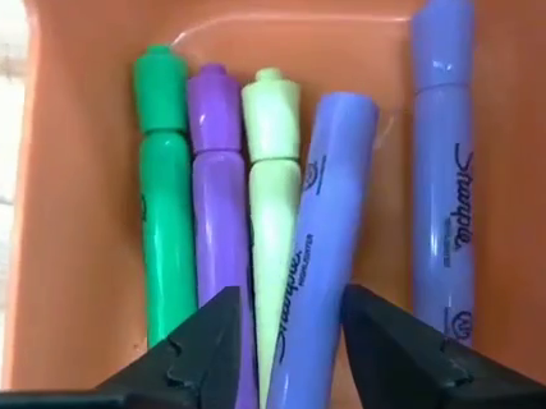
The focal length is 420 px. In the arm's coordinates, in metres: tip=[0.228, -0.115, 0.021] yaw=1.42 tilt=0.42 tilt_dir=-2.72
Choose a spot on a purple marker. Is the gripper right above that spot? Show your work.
Purple marker: at (335, 174)
Where the gripper would land: (297, 301)
Gap right in the picture ≈ 0.009 m
Gap up in the picture ≈ 0.034 m
Picture right, in the arm's axes = (cos(yaw), sin(yaw)) = (cos(1.42), sin(1.42)) = (0.150, 0.989)
Picture up, in the arm's axes = (-sin(yaw), cos(yaw)) = (-0.989, 0.150)
Move = gap right · picture right + gap up · picture up = 0.009 · (0.150, 0.989) + 0.034 · (-0.989, 0.150) = (-0.032, 0.014) m
Goal = tip + move = (0.228, -0.115) + (-0.032, 0.014) = (0.196, -0.101) m
Length of the move = √((-0.032)² + 0.014²) = 0.035 m
Lined up (within 0.02 m)? 0.035 ≥ 0.02, so no
